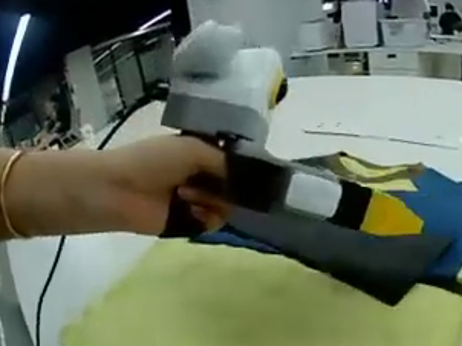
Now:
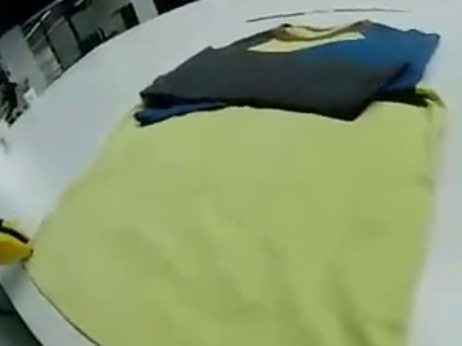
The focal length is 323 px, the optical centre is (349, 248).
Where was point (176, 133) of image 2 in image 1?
[224, 266]
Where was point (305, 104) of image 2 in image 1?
[351, 276]
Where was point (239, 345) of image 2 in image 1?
out of view
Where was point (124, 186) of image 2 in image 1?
[170, 312]
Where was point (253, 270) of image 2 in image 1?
out of view
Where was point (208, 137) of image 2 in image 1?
[256, 287]
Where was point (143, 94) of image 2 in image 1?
hidden
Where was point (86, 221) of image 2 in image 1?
[129, 333]
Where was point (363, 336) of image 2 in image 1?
out of view
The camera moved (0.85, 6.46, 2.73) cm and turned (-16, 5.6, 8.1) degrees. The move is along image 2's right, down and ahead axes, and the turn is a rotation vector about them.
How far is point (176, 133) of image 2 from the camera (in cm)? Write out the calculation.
Same point in image 1: (224, 266)
Lens distortion: too large to triangulate
Estimated depth ≈ 25.4 cm
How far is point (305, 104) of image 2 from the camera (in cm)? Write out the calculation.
Same point in image 1: (351, 276)
Lens distortion: too large to triangulate
Estimated depth ≈ 23.7 cm
